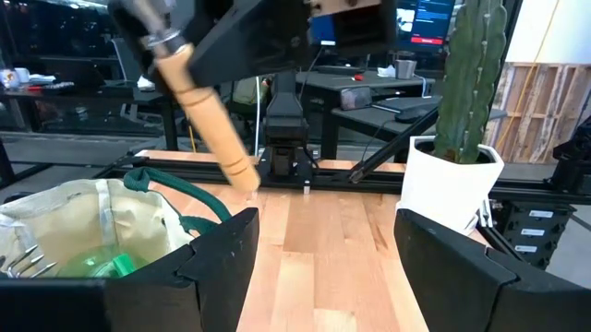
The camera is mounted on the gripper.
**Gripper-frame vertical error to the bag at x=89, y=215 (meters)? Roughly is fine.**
0.08 down

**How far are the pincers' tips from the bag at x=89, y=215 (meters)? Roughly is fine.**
0.27

